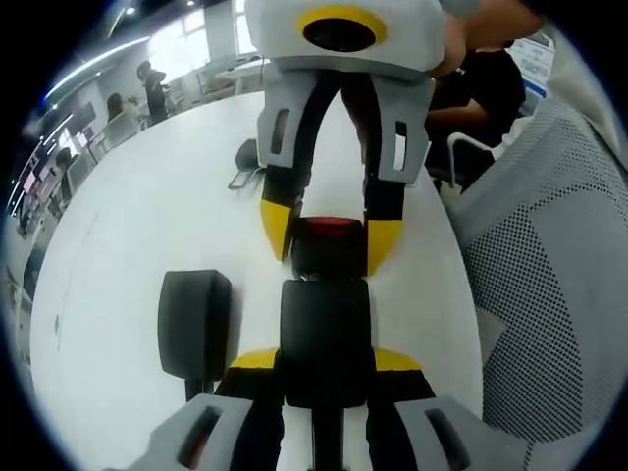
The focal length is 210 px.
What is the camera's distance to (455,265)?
0.509 ft

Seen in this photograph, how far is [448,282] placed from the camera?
14.8 cm

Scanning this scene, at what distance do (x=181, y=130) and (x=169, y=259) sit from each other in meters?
0.34

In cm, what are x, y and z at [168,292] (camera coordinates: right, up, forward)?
(-10.7, -3.1, 11.4)

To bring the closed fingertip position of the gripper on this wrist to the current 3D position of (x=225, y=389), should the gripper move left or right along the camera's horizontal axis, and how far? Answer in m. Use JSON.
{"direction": "left", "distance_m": 0.041}

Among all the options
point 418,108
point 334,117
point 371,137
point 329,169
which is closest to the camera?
point 418,108

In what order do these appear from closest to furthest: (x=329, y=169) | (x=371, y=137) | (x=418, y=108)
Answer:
(x=418, y=108) → (x=371, y=137) → (x=329, y=169)

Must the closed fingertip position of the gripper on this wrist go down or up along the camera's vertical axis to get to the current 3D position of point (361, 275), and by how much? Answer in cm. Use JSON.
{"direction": "up", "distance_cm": 4.0}

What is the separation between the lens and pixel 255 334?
5.04 inches

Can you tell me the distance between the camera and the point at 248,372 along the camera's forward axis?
76 mm

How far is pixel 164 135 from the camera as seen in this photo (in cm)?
31.9

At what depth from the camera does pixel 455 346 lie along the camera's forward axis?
120 millimetres

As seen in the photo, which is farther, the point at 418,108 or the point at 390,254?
the point at 390,254

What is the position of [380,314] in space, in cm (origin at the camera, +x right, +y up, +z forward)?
(4.1, -4.6, 13.6)

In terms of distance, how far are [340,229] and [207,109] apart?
506 mm

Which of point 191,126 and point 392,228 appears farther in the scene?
point 191,126

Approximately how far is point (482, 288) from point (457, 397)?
99mm

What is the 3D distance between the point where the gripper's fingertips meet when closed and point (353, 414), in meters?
0.05

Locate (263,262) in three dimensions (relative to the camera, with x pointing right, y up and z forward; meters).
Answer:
(-0.045, -0.011, 0.157)

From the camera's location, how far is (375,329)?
0.428ft

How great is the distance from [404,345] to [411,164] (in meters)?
0.12

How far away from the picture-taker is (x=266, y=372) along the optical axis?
7.7cm

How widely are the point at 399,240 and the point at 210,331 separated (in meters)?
0.16

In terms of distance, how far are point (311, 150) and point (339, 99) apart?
0.33 metres

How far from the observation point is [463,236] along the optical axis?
17.4 cm

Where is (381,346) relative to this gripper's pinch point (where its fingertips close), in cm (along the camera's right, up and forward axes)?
(3.6, -0.7, 0.9)

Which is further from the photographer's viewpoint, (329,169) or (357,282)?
(329,169)
